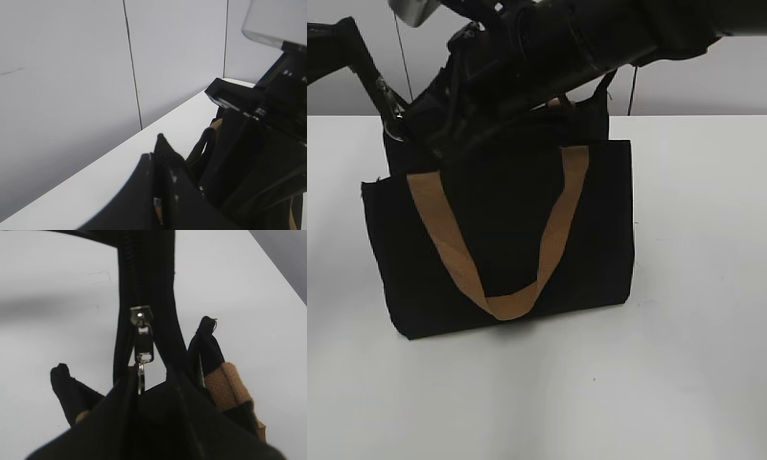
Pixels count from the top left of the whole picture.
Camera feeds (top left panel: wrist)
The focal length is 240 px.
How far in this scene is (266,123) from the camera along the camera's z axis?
0.477ft

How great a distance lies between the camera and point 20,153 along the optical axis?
47.8cm

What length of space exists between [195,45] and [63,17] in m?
0.40

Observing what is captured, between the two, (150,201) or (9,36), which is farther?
(9,36)

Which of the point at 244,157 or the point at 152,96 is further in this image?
the point at 152,96

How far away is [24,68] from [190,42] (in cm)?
45.4

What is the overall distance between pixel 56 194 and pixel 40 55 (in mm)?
268

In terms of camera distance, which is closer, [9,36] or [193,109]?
[9,36]

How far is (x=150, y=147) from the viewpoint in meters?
0.56

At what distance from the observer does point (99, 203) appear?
1.456ft

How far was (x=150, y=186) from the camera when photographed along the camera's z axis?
87mm

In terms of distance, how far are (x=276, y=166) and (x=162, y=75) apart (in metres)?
0.54

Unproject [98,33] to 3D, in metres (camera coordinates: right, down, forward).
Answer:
(-0.115, -0.171, 0.496)

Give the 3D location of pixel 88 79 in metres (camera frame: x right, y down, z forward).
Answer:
(-0.142, -0.077, 0.519)

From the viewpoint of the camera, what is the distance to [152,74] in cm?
63.9

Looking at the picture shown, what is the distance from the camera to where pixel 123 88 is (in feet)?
1.95

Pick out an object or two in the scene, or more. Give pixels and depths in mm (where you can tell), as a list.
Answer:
- bag [165, 148]
- grey panelled wall [71, 71]: 486 mm

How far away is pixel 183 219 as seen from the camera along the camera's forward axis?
0.219 feet
